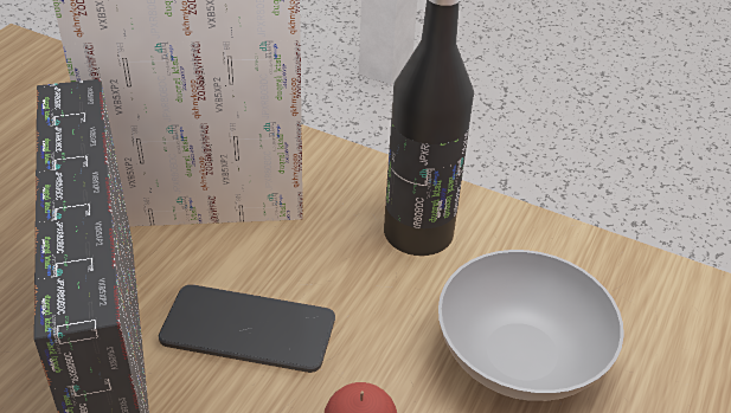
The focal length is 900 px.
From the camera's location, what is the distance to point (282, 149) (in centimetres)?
90.7

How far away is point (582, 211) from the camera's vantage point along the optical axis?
2014 mm

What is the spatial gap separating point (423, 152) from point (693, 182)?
144.5 centimetres

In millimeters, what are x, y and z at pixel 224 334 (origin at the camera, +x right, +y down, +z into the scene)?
(-131, 119, 848)

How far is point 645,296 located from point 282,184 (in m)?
0.389

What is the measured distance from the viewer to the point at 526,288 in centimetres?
88.5

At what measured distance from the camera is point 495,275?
34.67 inches

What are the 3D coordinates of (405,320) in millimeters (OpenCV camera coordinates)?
(39, 111, 878)

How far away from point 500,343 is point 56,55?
70.7cm

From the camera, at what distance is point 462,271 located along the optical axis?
2.812 feet

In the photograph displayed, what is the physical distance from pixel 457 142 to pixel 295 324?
23.1 centimetres

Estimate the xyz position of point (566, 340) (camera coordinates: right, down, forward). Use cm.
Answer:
(19.3, 12.8, 85.8)

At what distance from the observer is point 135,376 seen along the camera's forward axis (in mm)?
682

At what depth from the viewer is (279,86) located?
0.855 metres

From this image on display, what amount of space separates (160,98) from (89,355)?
0.310m

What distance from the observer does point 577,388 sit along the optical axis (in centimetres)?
75.9

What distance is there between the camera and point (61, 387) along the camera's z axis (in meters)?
0.630
